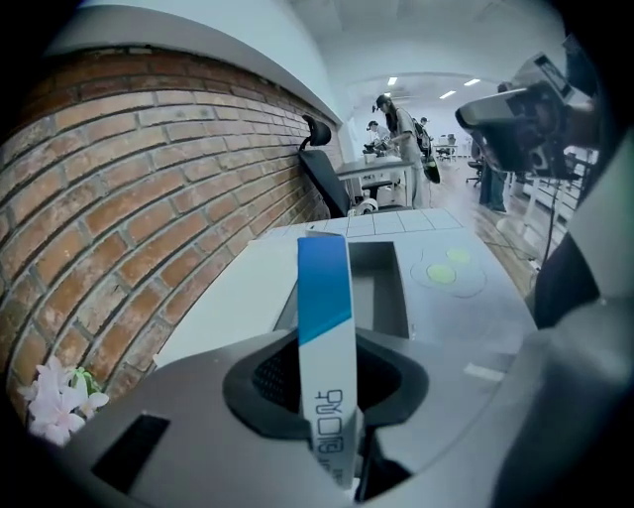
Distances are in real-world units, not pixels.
> Please estimate how far the spot at (356, 230) lies from the spot at (315, 203). A rough figure will do. Tell me briefly.
Looks like 72 cm.
> What is the true 3D distance from the spot at (237, 304) to the spot at (210, 202)? A rough figure will do. Tell me briefly.
Around 33 cm, point to point.
> What's the 3D distance the spot at (282, 278) to the spot at (212, 192)? A rough figure will do. Tell me briefly.
About 36 cm, straight-line.
> What's the depth of the spot at (339, 158) in this frame? A rough figure will do. Tell me briefly.
Maybe 201 cm.
> Which lies at a shorter distance from the camera: the spot at (210, 202) or the spot at (282, 278)? Answer in a sentence.
The spot at (282, 278) is closest.
